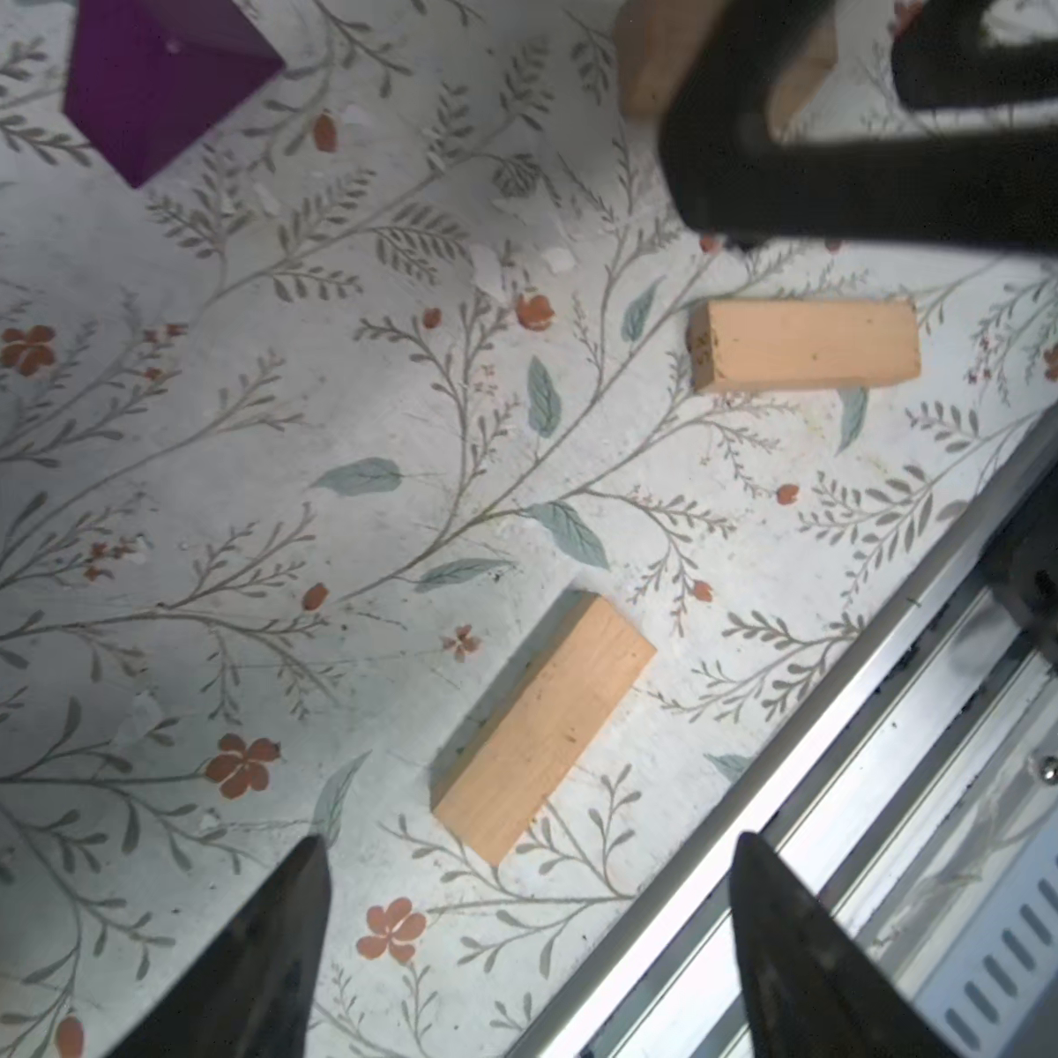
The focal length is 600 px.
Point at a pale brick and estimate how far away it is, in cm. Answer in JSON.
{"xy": [541, 728], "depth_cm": 17.3}
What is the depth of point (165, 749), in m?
0.17
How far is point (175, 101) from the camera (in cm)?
15.9
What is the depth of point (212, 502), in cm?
17.2
